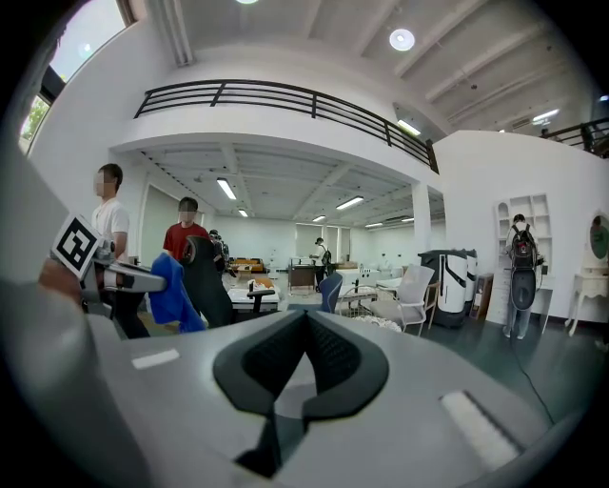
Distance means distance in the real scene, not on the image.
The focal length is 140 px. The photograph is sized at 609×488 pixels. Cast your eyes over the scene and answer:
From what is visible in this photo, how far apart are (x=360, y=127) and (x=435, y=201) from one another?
3.373m

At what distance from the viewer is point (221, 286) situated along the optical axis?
0.973 m

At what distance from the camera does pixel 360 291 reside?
1.877 m

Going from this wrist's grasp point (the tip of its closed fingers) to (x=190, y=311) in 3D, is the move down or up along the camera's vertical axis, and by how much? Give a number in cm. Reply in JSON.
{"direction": "down", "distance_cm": 7.5}

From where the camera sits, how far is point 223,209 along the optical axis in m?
5.113

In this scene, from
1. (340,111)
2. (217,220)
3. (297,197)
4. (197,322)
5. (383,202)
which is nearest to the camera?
(197,322)

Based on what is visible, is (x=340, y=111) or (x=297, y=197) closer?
(x=340, y=111)

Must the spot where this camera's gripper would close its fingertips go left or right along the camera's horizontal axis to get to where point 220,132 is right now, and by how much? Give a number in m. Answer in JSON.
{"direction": "left", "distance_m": 1.017}

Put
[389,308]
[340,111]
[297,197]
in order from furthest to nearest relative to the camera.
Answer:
[297,197]
[340,111]
[389,308]

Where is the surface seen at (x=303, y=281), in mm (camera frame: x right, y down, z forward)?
(-92, 1261, 4459)

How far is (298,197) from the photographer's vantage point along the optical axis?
14.607 feet

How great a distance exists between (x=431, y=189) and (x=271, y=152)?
10.796ft

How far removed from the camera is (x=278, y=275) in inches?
219.36

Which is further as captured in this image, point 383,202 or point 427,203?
point 383,202

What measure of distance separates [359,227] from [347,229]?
0.575m

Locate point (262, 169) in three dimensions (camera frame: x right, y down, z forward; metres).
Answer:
(-0.903, -1.498, 2.712)

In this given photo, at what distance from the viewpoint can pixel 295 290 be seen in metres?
4.469

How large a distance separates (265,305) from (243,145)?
2.349 metres

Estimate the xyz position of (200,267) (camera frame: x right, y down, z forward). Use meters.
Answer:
(-0.677, 0.163, 0.794)

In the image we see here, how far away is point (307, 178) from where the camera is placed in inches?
122.86

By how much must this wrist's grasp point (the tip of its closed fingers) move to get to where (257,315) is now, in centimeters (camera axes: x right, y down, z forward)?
(-40.3, 57.2, 99.5)

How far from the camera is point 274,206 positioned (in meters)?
5.070

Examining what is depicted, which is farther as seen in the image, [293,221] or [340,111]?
[293,221]

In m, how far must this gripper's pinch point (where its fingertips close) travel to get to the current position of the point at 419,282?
1.688

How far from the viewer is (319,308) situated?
144.7 cm

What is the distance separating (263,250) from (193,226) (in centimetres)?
415.2

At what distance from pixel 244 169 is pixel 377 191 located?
3315 millimetres
